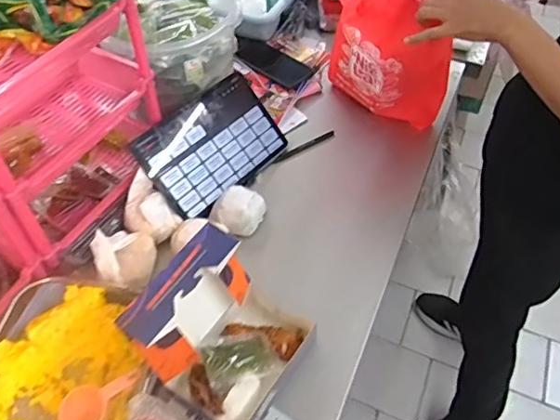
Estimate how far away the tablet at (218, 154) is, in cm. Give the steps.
Endpoints: (156, 188), (266, 109)
Actual size ≈ 22.9 cm
Size in pixels = √((266 − 156)² + (188 − 109)²) = 135 px
Focal length ≈ 540 px
Distance = focal length × actual size ÷ size in pixels = 540 × 22.9 ÷ 135 = 91.6 cm
